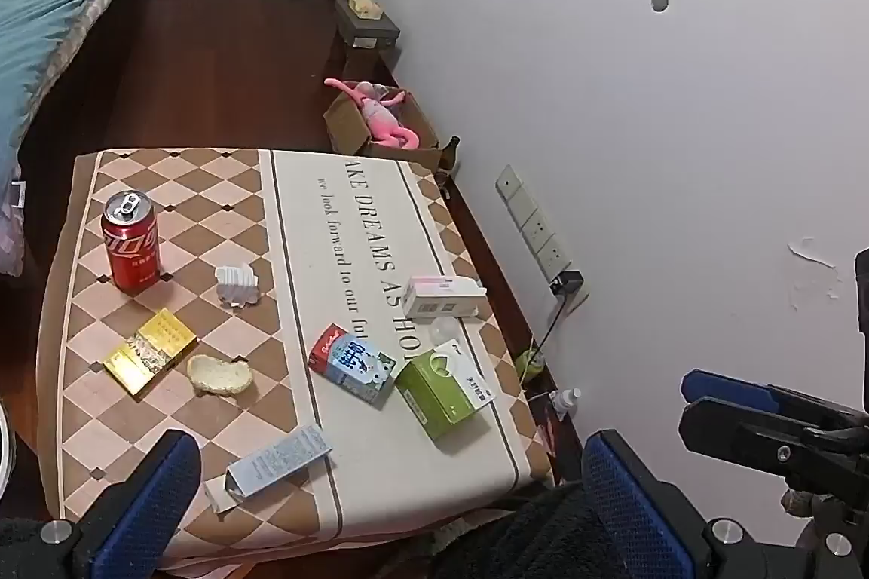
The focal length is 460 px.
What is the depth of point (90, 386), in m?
0.412
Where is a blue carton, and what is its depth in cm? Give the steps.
Pixel: (353, 365)
Opposite edges: (316, 341), (391, 386)
Apparent size = √((391 - 316)² + (386 - 341)²) = 87 px
True size ≈ 9.7 cm
Distance from the camera = focal length × true size / apparent size = 460 × 9.7 / 87 = 51.3 cm
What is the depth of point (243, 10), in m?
2.004
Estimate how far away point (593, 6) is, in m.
0.862
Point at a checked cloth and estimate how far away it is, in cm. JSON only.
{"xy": [175, 179], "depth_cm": 61.4}
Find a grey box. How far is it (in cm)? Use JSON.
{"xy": [368, 24], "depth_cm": 155.7}
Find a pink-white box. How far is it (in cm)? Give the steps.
Pixel: (445, 297)
Opposite edges: (401, 300), (486, 294)
Apparent size = √((486 - 401)² + (300 - 294)²) = 85 px
True size ≈ 11.5 cm
Distance from the camera = focal length × true size / apparent size = 460 × 11.5 / 85 = 62.2 cm
